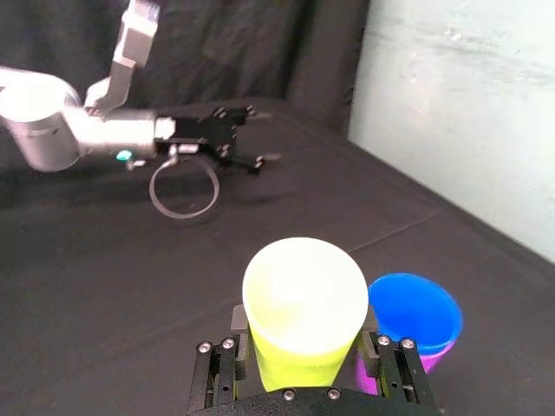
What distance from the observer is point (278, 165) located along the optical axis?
59.1 centimetres

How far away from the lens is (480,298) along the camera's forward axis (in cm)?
36.8

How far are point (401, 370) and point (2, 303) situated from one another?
1.229ft

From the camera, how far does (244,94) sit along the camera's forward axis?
2.900 feet

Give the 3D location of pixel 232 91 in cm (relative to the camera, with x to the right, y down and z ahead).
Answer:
(-12.2, -31.0, 86.4)

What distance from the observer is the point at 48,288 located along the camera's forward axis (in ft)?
1.15

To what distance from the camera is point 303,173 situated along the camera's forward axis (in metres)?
0.57

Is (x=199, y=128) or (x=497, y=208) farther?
(x=497, y=208)

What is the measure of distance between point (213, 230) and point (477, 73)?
2.081ft

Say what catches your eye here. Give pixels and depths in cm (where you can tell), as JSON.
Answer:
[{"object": "blue cup", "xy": [415, 315], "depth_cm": 27.4}, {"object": "purple cup", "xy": [433, 355], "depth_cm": 21.8}, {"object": "yellow-green cup", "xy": [303, 307]}]

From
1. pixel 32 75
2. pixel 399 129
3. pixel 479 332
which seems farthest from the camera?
pixel 399 129

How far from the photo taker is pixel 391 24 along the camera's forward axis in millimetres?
855

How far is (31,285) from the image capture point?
1.154 ft

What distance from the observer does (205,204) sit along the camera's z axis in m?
0.48

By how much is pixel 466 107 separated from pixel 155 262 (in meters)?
0.71

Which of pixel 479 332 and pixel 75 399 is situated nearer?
pixel 75 399

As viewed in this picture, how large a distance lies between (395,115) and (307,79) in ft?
0.85

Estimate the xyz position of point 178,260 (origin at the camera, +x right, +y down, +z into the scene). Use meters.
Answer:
(-0.118, 0.054, 0.393)
